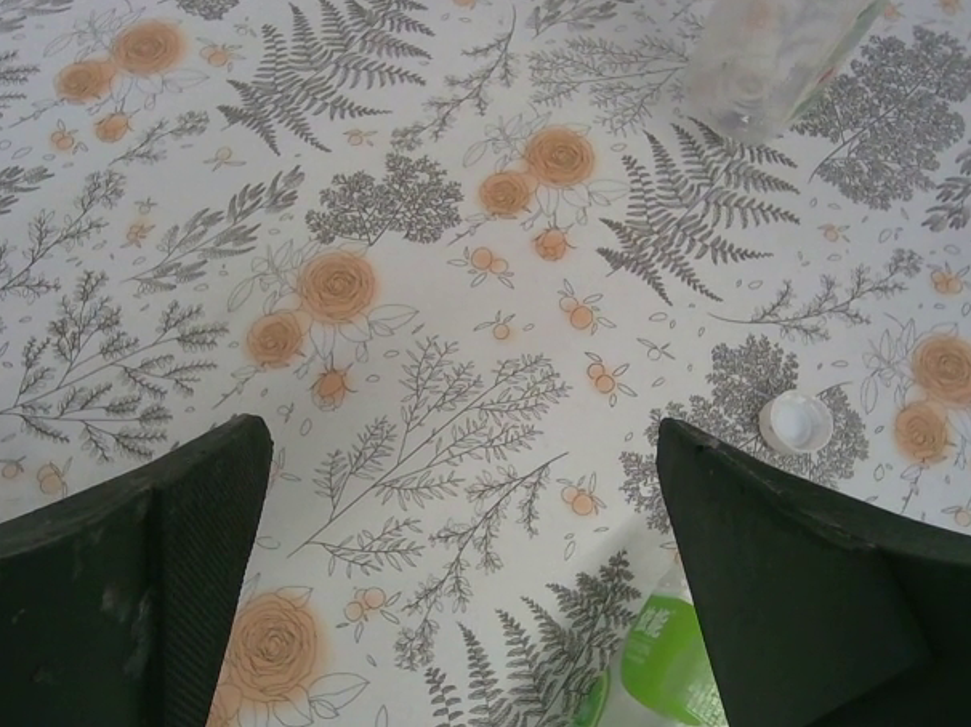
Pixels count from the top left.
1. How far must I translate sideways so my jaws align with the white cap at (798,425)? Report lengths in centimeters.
Right 16.7 cm
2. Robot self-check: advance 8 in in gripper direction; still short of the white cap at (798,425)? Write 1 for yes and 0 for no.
0
